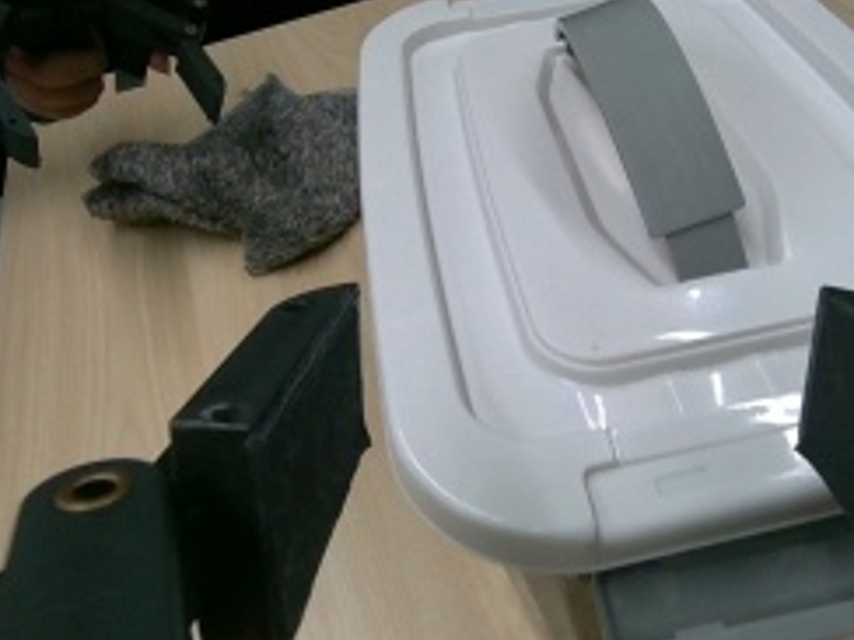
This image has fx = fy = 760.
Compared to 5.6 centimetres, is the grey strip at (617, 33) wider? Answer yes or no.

no

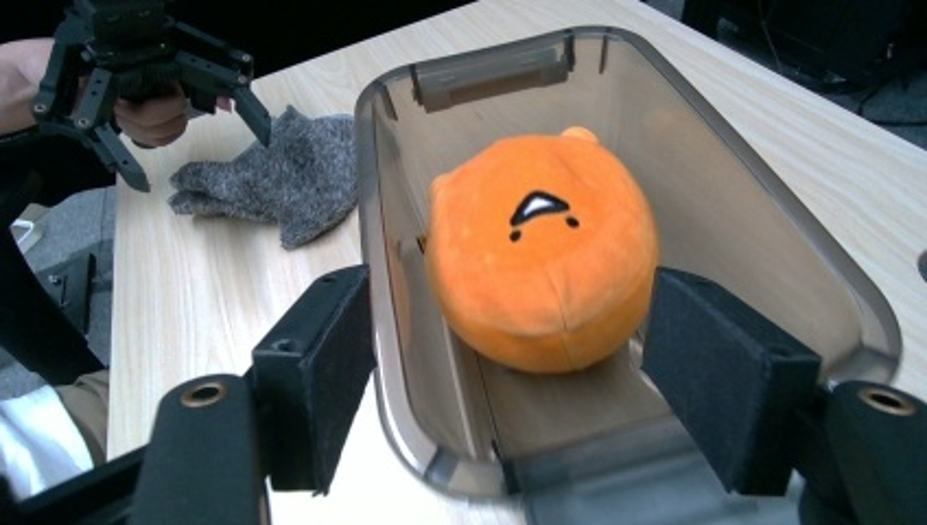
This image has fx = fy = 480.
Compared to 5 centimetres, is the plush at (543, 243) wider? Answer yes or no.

yes

